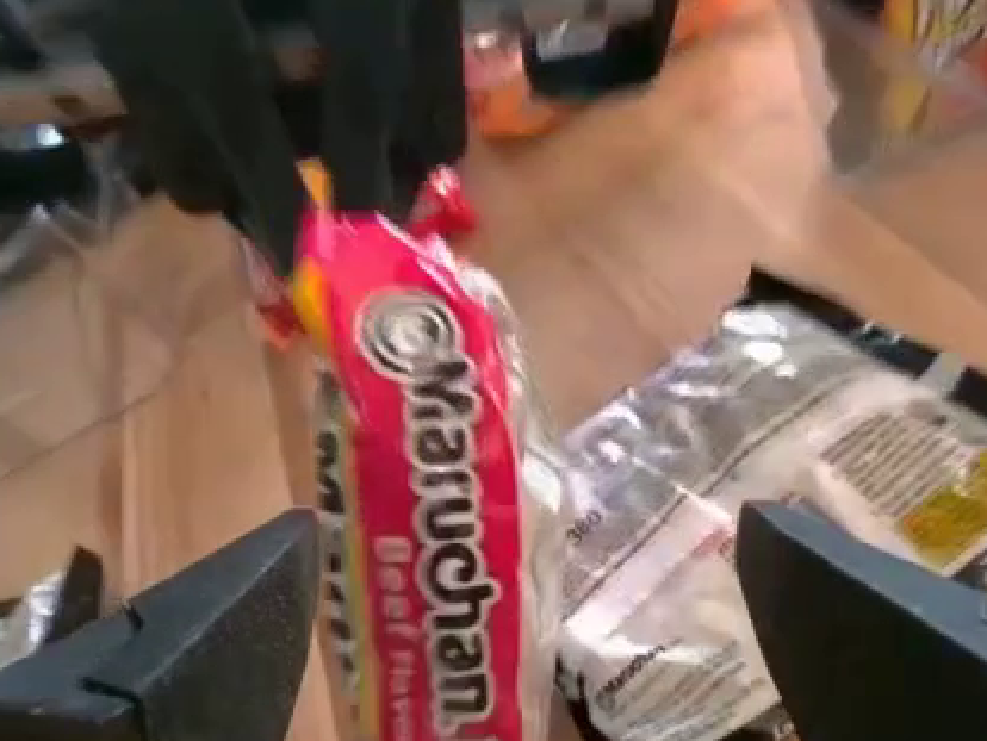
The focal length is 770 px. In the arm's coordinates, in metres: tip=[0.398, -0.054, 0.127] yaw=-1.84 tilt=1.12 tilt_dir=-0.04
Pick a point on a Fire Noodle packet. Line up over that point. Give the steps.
Fire Noodle packet: at (809, 411)
Spot straight below the gripper: (688, 734)
Gap right in the image ≈ 0.048 m
Gap up in the image ≈ 0.081 m
Image right, in the arm's axes = (cos(yaw), sin(yaw)) = (cos(-1.84), sin(-1.84)) = (-0.266, -0.964)
Image up, in the arm's axes = (-sin(yaw), cos(yaw)) = (0.964, -0.266)
Move = gap right · image right + gap up · image up = 0.048 · (-0.266, -0.964) + 0.081 · (0.964, -0.266) = (0.065, -0.068) m
Target = tip + move = (0.398, -0.054) + (0.065, -0.068) = (0.463, -0.122) m
Length of the move = √(0.065² + (-0.068)²) = 0.094 m
Lined up before moving (within 0.02 m)? 0.094 ≥ 0.02, so no
